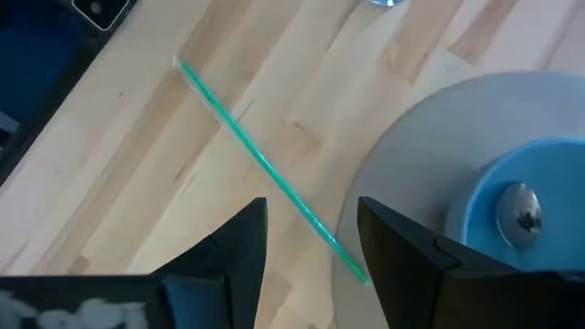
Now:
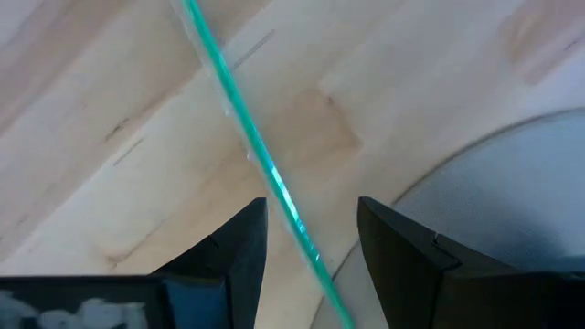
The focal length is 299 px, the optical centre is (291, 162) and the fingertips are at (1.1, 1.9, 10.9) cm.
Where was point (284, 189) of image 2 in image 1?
[285, 182]
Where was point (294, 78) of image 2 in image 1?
[273, 116]
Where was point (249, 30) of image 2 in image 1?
[242, 99]
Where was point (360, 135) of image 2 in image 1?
[320, 138]
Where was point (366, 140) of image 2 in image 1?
[324, 139]
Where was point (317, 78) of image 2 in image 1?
[285, 113]
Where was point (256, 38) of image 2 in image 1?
[247, 102]
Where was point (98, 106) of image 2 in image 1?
[168, 163]
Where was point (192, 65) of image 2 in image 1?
[215, 128]
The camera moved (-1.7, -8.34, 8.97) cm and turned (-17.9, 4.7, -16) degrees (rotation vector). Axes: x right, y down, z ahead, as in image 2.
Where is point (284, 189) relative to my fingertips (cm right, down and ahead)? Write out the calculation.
Same point in image 1: (285, 182)
Lens distortion: small
With the camera's turn undone = (285, 182) rotated by (17.9, -4.7, 16) degrees = (268, 82)
Parallax in y = 82 − 189 = -107 px
Pixels from centre = 82 − 162 = -80 px
Depth = (focal length × move down − pixels from centre × move ahead) / parallax = (299 × (-8.34) − (-80) × 8.97) / (-107) = (-2493.66 − (-717.6)) / (-107) = -1776.06 / (-107) = 16.6 cm
Right of the camera = (x − centre x) × depth / focal length = (284 − 291) × 16.6 / 299 = -0.4 cm
Down from the camera = (y − centre y) × depth / focal length = (189 − 162) × 16.6 / 299 = 1.5 cm
From the fingertips = (right, down, depth) − fingertips = (-0.4, 1.5, 16.6) − (1.1, 1.9, 10.9) = (-1.5, -0.4, 5.7) cm
Between the fingers? no
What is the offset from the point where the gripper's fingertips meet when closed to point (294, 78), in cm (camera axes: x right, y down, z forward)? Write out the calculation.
Same point in image 1: (273, 116)
Lens distortion: small
With the camera's turn undone = (273, 116) rotated by (17.9, -4.7, 16) degrees = (274, 5)
Parallax in y = 5 − 78 = -73 px
Pixels from centre = 5 − 162 = -157 px
Depth = (focal length × move down − pixels from centre × move ahead) / parallax = (299 × (-8.34) − (-157) × 8.97) / (-73) = (-2493.66 − (-1408.29)) / (-73) = -1085.37 / (-73) = 14.9 cm
Right of the camera = (x − centre x) × depth / focal length = (294 − 291) × 14.9 / 299 = 0.1 cm
Down from the camera = (y − centre y) × depth / focal length = (78 − 162) × 14.9 / 299 = -4.2 cm
From the fingertips = (right, down, depth) − fingertips = (0.1, -4.2, 14.9) − (1.1, 1.9, 10.9) = (-1.0, -6.1, 4.0) cm
Between the fingers? no
